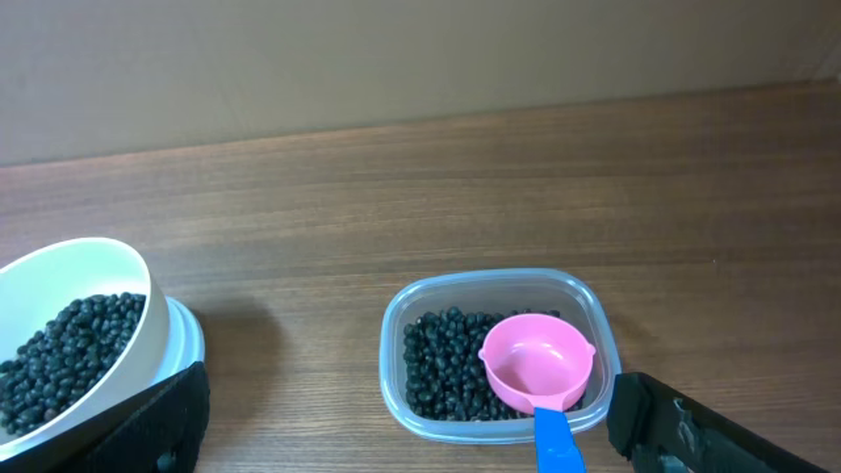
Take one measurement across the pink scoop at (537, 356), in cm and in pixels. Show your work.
Physical size ≈ 7.5 cm
Opposite edges: (516, 409), (553, 316)
Size in the image = sqrt((553 - 516)^2 + (409 - 316)^2) = 100 px
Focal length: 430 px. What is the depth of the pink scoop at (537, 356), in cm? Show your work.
Depth = focal length * physical size / size in the image = 430 * 7.5 / 100 = 32.2 cm
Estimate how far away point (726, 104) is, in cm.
52.8
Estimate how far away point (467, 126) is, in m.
0.551
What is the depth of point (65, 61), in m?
0.491
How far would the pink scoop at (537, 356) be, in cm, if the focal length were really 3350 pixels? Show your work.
Depth = focal length * physical size / size in the image = 3350 * 7.5 / 100 = 251.2 cm
